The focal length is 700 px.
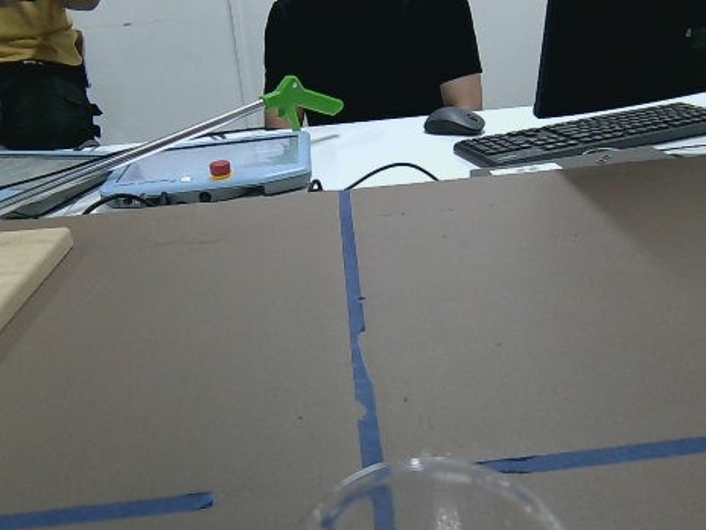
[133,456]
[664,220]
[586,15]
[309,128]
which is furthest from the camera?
[309,128]

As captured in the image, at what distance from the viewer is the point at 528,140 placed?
3.533 ft

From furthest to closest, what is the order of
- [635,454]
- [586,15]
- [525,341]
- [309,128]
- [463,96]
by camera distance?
1. [463,96]
2. [309,128]
3. [586,15]
4. [525,341]
5. [635,454]

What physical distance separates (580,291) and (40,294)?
38.3 cm

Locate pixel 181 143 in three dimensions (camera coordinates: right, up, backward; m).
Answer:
(-0.285, 0.202, -1.174)

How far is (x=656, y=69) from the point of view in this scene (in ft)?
2.445

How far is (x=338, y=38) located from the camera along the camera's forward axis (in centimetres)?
151.5

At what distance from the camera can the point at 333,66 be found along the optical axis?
152.9cm

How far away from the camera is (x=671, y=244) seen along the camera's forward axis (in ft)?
1.677

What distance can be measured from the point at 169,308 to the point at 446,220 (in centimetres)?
23.9

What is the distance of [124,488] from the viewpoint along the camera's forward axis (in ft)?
1.066

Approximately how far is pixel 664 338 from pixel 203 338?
0.903 feet

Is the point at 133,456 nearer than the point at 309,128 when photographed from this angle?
Yes

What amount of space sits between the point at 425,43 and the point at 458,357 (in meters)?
1.213

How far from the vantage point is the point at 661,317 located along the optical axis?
1.380 feet

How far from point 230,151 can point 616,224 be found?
70.3 centimetres

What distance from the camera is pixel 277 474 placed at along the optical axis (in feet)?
1.065

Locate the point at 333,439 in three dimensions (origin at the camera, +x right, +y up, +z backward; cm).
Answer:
(-0.9, -8.5, -34.4)

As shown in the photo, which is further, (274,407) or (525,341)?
(525,341)

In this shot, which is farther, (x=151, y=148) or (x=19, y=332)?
(x=151, y=148)

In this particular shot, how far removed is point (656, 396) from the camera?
35.3 centimetres

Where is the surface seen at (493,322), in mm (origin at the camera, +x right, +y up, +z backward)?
(86, -35, -431)

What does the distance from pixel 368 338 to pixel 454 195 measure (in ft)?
0.832
